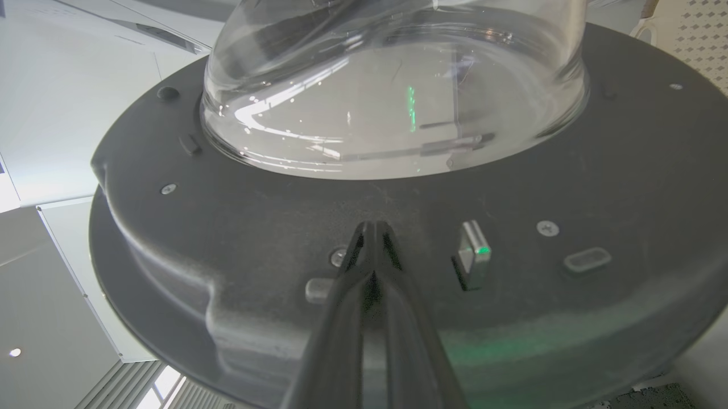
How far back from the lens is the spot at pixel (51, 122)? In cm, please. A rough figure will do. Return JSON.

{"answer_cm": 81}

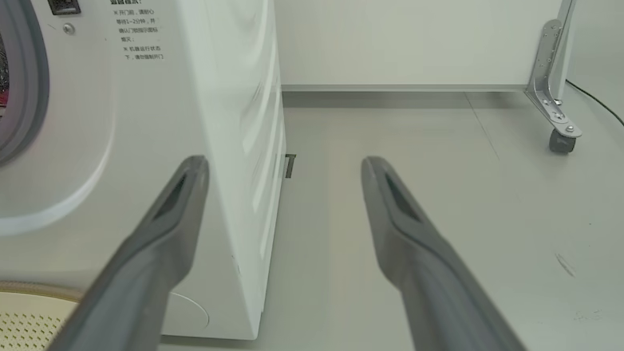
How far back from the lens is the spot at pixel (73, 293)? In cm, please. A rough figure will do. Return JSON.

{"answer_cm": 42}

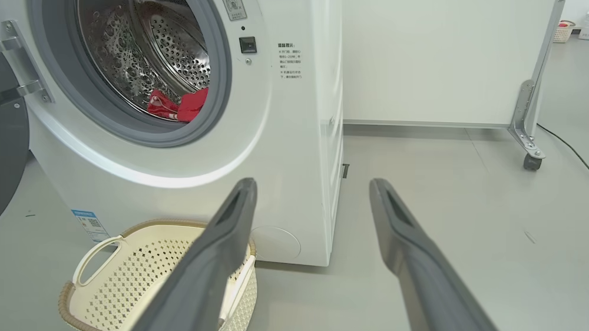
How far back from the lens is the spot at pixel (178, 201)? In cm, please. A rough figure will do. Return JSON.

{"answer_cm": 55}

